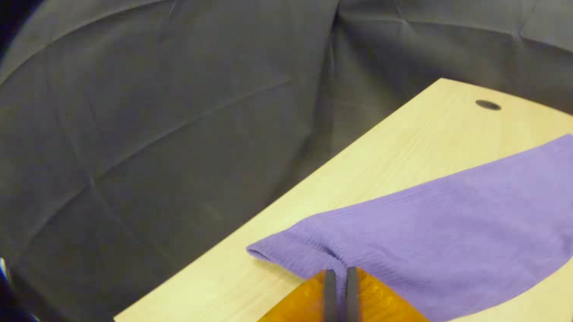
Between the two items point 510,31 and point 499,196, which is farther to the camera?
point 510,31

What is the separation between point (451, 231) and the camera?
0.501 feet

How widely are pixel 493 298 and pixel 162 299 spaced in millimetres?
252

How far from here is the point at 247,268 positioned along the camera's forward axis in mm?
174

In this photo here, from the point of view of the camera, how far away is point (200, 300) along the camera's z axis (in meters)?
0.152

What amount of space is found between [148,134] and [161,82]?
0.495 ft

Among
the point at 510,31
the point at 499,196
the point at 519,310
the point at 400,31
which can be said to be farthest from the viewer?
the point at 400,31

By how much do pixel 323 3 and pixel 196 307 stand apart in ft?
3.191

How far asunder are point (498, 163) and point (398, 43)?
0.628m

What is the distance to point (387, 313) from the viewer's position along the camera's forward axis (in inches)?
3.14

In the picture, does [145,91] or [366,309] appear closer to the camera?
[366,309]

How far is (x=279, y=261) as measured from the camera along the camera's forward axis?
0.164 m

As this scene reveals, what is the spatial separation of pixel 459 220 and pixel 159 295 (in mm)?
266

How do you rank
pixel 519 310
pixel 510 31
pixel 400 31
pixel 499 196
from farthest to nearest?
1. pixel 400 31
2. pixel 510 31
3. pixel 499 196
4. pixel 519 310

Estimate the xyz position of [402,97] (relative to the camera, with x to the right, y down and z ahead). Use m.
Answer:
(0.381, -0.250, 0.731)

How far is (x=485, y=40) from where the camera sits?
0.407 m

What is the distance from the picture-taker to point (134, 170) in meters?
0.556

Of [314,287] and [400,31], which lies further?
[400,31]

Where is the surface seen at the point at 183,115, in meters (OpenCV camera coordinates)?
(-0.281, -0.136, 0.610)

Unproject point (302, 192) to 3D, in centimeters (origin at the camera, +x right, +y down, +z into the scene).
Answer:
(1.5, 3.5, 24.1)

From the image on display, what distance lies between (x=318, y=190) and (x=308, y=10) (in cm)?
77.6

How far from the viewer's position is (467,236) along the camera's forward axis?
14.3 cm

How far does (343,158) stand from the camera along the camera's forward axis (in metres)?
0.280
